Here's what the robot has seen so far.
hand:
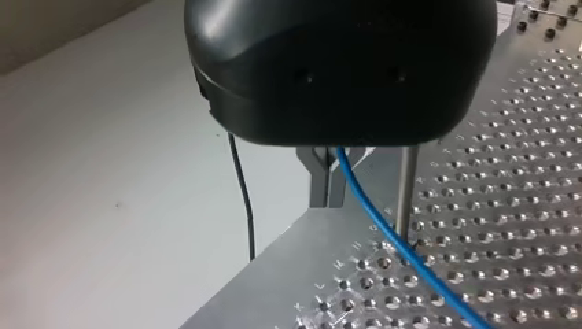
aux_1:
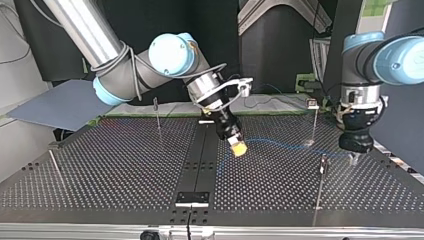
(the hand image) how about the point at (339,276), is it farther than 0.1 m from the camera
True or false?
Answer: True.
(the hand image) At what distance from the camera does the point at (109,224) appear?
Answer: 1.26 m.
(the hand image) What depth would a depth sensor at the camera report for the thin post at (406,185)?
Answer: 0.24 m.
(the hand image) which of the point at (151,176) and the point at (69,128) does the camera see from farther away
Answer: The point at (69,128).
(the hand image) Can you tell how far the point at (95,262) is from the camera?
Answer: 1.17 m.
